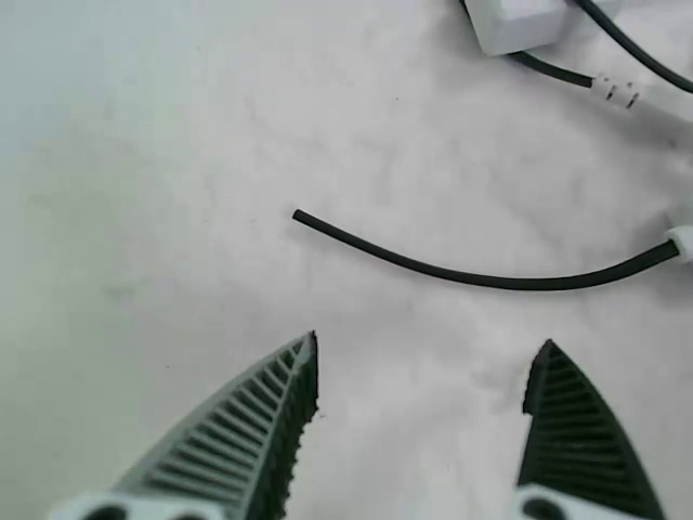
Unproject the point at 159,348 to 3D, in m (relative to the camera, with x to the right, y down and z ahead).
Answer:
(-0.068, 0.031, 0.177)

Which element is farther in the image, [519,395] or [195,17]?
[195,17]

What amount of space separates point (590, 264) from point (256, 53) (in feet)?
0.473

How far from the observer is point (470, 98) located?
6.96 inches

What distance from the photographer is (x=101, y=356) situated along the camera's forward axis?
0.589 feet

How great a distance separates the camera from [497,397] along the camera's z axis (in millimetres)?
161

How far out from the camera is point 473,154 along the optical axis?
0.570 feet

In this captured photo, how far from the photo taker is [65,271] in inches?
7.33

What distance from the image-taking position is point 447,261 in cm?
16.9

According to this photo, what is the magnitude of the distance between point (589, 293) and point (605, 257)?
0.043 feet

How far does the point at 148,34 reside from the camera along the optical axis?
19.7 cm

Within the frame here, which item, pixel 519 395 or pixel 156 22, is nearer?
pixel 519 395

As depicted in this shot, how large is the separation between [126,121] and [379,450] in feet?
0.509

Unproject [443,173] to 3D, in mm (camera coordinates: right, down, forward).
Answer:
(34, -31, 174)

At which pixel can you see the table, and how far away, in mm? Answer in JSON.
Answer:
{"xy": [130, 161], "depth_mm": 189}

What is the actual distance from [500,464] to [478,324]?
1.76 inches

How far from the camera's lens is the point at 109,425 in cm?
17.5
